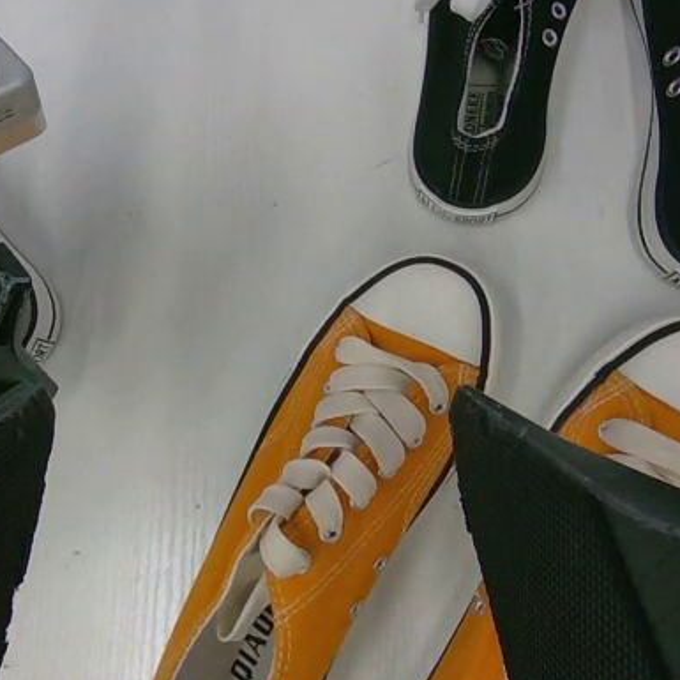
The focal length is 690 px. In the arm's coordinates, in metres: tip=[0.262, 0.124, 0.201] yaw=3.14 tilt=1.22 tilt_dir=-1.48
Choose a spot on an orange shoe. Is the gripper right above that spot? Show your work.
Orange shoe: at (352, 456)
Going straight down, the gripper lands at: (336, 470)
Error right in the image: about 0.006 m
Error up in the image: about 0.005 m
Image right, in the arm's axes = (cos(yaw), sin(yaw)) = (cos(3.14), sin(3.14)) = (-1.000, 0.002)
Image up, in the arm's axes = (-sin(yaw), cos(yaw)) = (-0.002, -1.000)
Move = error right * image right + error up * image up = 0.006 * (-1.000, 0.002) + 0.005 * (-0.002, -1.000) = (-0.006, -0.005) m
Target = tip + move = (0.262, 0.124) + (-0.006, -0.005) = (0.256, 0.119) m
Distance to move = sqrt((-0.006)^2 + (-0.005)^2) = 0.008 m
Lined up (within 0.02 m)? 0.008 < 0.02, so yes
